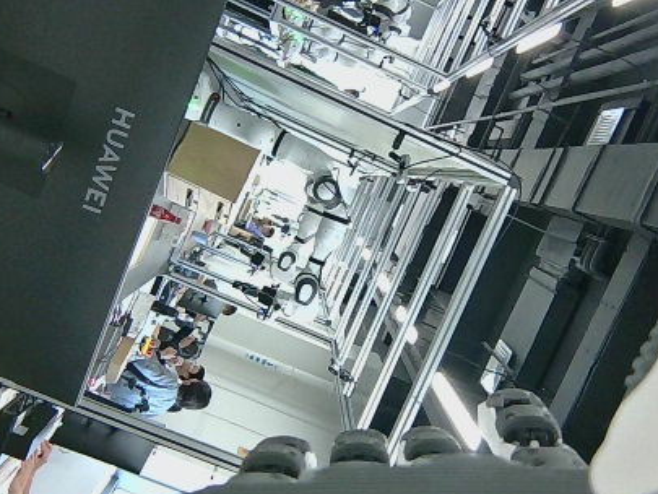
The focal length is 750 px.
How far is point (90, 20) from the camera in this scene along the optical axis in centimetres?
69.6

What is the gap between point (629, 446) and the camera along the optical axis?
0.097 metres

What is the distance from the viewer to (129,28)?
2.285ft

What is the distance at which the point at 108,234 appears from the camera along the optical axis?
2.445ft

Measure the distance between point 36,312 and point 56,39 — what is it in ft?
0.881

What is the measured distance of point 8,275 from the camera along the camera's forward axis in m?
0.761

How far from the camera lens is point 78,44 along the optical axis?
0.702 m

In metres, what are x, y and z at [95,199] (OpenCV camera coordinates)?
(-0.224, -0.046, 0.735)

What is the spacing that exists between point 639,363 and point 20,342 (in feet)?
2.509

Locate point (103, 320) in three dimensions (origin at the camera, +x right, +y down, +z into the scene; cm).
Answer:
(-22.8, 7.5, 77.4)

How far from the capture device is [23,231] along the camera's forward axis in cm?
74.7

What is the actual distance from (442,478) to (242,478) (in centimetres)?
4.6

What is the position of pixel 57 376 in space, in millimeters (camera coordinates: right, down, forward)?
(-281, 134, 794)

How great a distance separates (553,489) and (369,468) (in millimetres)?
38

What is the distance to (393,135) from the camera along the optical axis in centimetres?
235.7

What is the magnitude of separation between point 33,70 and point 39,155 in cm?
10.4

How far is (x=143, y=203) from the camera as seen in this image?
73.8cm

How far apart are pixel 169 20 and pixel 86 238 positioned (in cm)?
22.4
